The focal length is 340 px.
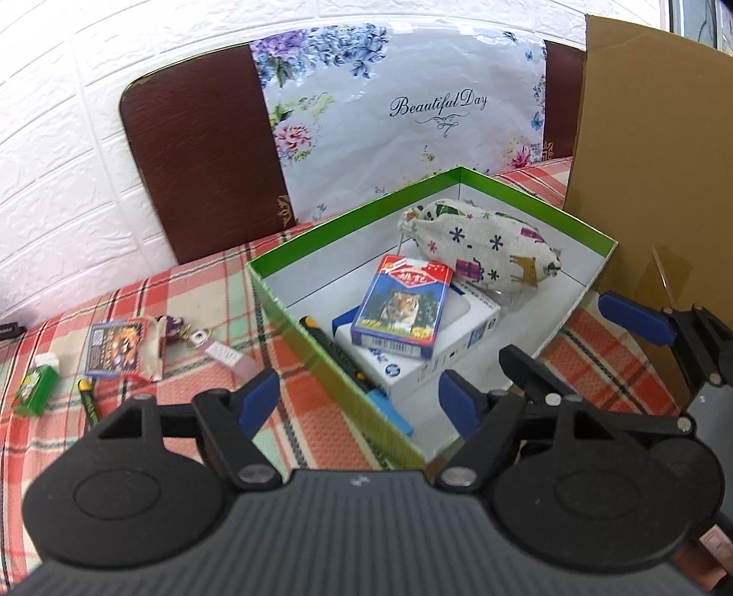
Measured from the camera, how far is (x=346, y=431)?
9.16 inches

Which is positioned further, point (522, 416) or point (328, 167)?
point (328, 167)

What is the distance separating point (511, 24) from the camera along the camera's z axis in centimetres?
38.8

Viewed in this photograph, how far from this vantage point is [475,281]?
0.26 m

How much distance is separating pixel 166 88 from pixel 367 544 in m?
0.42

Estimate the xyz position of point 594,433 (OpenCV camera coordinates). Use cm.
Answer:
(6.3, 3.6, 6.9)

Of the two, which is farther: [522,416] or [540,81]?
[540,81]

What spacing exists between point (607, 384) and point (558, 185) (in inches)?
14.37

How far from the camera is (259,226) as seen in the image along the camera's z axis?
0.44 meters

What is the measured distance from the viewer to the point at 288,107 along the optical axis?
0.35 metres

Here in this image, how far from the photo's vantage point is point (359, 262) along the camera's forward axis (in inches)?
14.02

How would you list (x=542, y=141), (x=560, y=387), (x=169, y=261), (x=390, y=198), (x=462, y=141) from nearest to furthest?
(x=560, y=387) < (x=390, y=198) < (x=169, y=261) < (x=462, y=141) < (x=542, y=141)

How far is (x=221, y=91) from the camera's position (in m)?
0.32

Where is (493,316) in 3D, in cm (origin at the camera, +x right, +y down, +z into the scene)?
(11.1, 1.7, 26.1)

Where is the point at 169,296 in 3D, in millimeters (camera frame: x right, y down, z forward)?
(-225, 1, 369)

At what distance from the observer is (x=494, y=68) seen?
40.9cm

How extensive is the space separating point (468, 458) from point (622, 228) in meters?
0.31

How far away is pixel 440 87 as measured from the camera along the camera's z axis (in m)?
0.40

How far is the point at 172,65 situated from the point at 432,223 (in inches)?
13.03

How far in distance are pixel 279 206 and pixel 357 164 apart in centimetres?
11.8

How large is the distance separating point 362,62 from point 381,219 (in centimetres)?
20.8

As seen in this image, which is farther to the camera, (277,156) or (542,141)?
(542,141)

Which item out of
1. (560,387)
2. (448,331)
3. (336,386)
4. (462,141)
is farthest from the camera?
(462,141)
